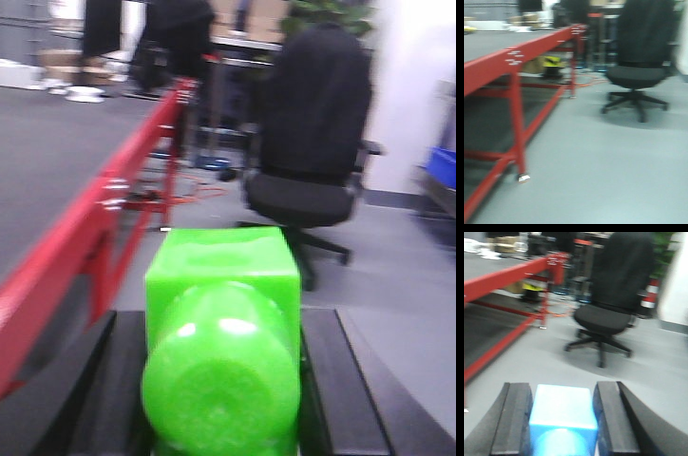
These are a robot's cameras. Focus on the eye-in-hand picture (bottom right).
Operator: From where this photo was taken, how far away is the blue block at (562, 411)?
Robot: approx. 0.10 m
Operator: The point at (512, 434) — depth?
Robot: approx. 0.08 m
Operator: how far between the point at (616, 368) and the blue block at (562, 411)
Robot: approx. 1.93 m
